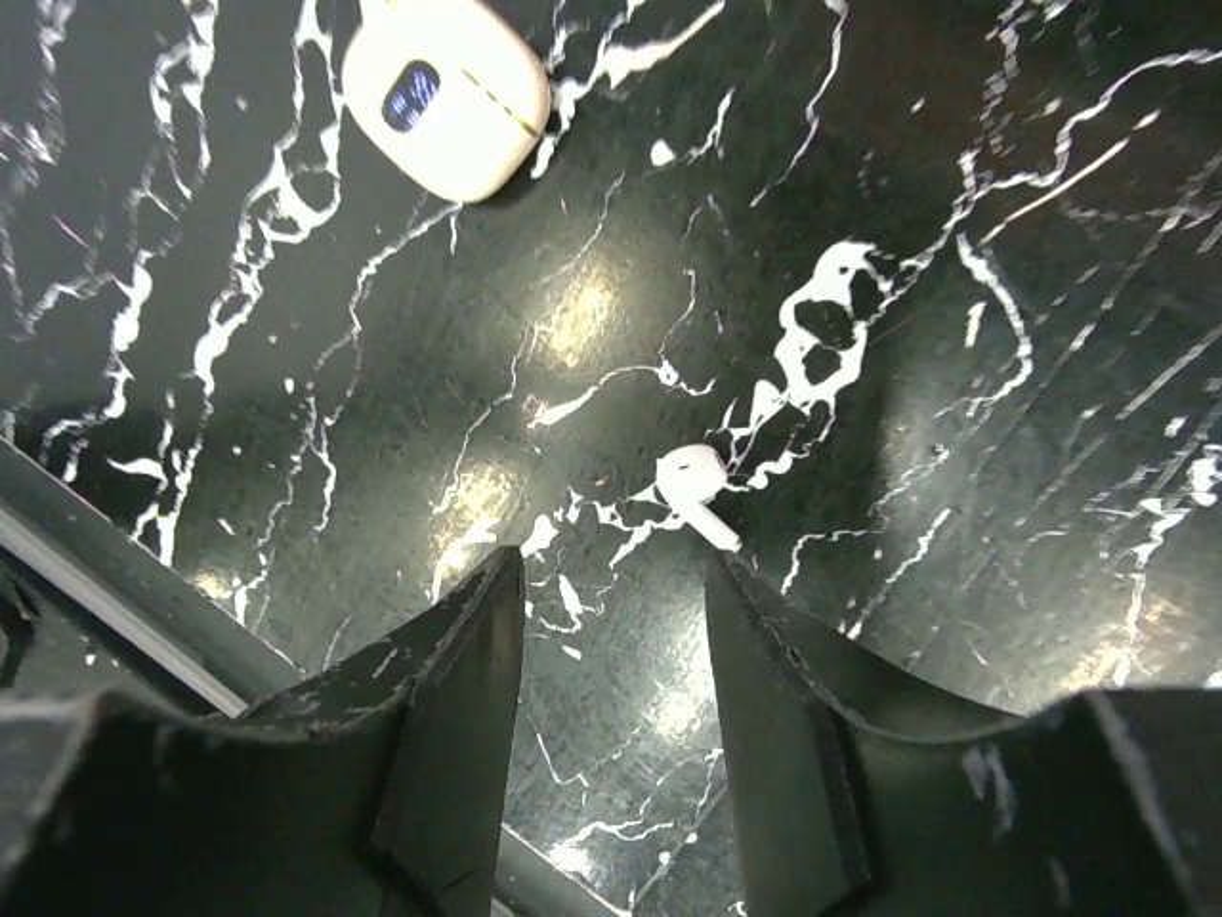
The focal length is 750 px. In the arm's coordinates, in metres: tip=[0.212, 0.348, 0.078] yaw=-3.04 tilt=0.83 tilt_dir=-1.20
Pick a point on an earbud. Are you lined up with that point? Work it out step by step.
Earbud: at (690, 472)
Going straight down, the gripper lands at: (674, 519)
Offset right in the image ≈ 0.007 m
Offset up in the image ≈ 0.014 m
Image right, in the arm's axes = (cos(yaw), sin(yaw)) = (cos(-3.04), sin(-3.04)) = (-0.995, -0.101)
Image up, in the arm's axes = (-sin(yaw), cos(yaw)) = (0.101, -0.995)
Move = offset right * image right + offset up * image up = 0.007 * (-0.995, -0.101) + 0.014 * (0.101, -0.995) = (-0.006, -0.015) m
New position = tip + move = (0.212, 0.348) + (-0.006, -0.015) = (0.206, 0.333) m
Distance to move = sqrt((-0.006)^2 + (-0.015)^2) = 0.016 m
Lined up (within 0.02 m)? 0.016 < 0.02, so yes
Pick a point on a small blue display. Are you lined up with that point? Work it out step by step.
Small blue display: at (417, 85)
Going straight down, the gripper lands at: (674, 519)
Offset right in the image ≈ -0.059 m
Offset up in the image ≈ 0.113 m
Image right, in the arm's axes = (cos(yaw), sin(yaw)) = (cos(-3.04), sin(-3.04)) = (-0.995, -0.101)
Image up, in the arm's axes = (-sin(yaw), cos(yaw)) = (0.101, -0.995)
Move = offset right * image right + offset up * image up = -0.059 * (-0.995, -0.101) + 0.113 * (0.101, -0.995) = (0.070, -0.106) m
New position = tip + move = (0.212, 0.348) + (0.070, -0.106) = (0.282, 0.242) m
Distance to move = sqrt(0.070^2 + (-0.106)^2) = 0.127 m
Lined up (within 0.02 m)? 0.127 >= 0.02, so no
